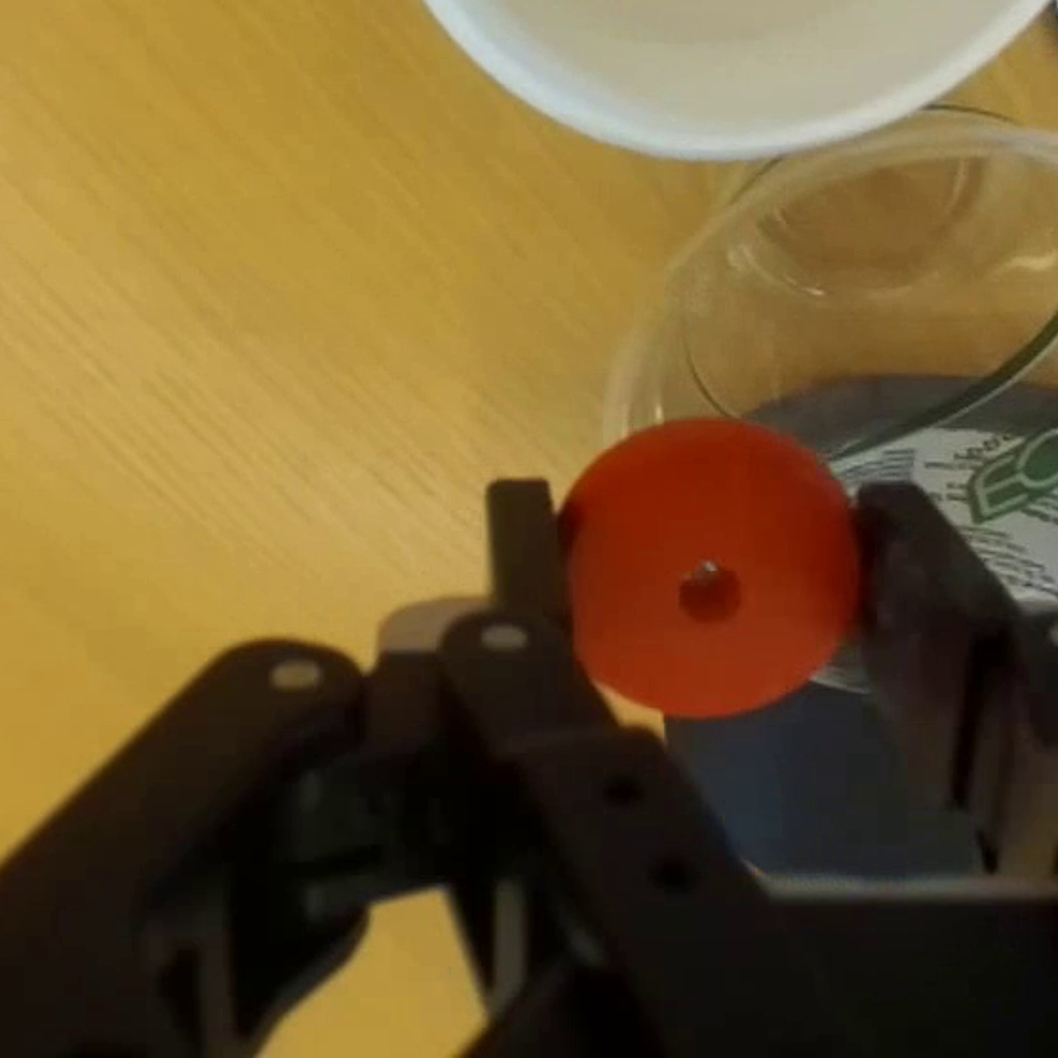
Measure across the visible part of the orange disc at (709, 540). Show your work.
True size ≈ 3.6 cm
Edge pixels: (696, 421), (730, 714)
Size in pixels = √((730 − 696)² + (714 − 421)²) = 295 px
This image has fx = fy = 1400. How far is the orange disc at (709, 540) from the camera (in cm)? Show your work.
Depth = focal length × true size / size in pixels = 1400 × 3.6 / 295 = 17.1 cm
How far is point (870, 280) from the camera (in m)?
0.297
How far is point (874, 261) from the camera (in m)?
0.295
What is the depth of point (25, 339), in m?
0.352
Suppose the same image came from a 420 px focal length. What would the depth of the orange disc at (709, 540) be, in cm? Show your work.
Depth = focal length × true size / size in pixels = 420 × 3.6 / 295 = 5.1 cm
